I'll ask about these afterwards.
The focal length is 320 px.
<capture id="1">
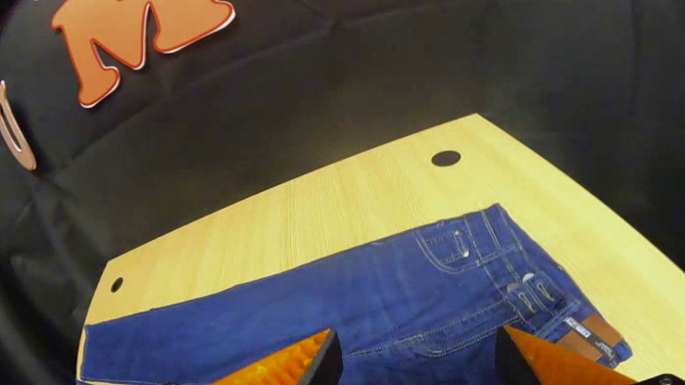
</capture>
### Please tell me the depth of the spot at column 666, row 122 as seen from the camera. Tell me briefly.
39.4 cm.

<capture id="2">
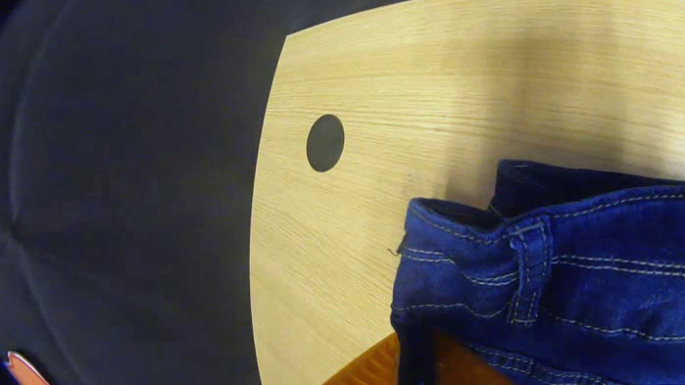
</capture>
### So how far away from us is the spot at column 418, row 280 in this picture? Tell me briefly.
Roughly 15.3 cm.

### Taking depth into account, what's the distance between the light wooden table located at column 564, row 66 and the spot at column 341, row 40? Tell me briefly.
It's about 22.2 cm.

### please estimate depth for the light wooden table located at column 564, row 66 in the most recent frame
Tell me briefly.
Somewhere near 12.9 cm.

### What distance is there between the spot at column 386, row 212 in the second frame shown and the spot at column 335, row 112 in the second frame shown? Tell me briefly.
12.0 cm or so.

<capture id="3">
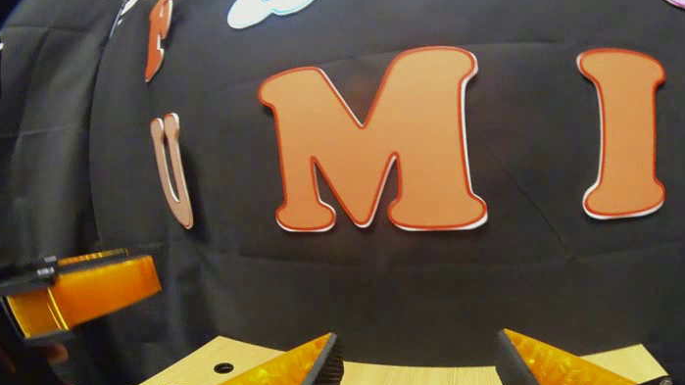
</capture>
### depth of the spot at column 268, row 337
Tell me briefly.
Its depth is about 70.7 cm.

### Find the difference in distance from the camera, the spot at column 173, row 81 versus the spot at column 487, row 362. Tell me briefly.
11.3 cm, approximately.

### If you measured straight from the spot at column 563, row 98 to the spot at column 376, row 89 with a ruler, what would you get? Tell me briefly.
My estimate is 28.0 cm.

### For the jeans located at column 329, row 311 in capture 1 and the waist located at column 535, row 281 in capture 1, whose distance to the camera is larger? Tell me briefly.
the jeans

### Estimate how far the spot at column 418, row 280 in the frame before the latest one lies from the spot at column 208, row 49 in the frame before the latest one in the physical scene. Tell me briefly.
About 33.5 cm apart.

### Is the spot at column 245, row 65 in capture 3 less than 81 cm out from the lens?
Yes.

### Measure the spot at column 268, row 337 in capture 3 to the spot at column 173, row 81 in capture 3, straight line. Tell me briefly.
Somewhere around 73.5 cm.

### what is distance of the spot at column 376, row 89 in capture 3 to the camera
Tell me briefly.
Somewhere near 44.8 cm.

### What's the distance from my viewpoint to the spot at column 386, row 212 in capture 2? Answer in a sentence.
The spot at column 386, row 212 in capture 2 sits about 22.8 cm away.

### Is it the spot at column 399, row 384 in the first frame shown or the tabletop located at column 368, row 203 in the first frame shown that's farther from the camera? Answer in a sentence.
The farther one is the tabletop located at column 368, row 203 in the first frame shown.

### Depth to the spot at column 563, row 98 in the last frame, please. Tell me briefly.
I'd say 34.8 cm.

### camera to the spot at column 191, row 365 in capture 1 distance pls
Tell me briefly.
It's roughly 34.4 cm from the lens.

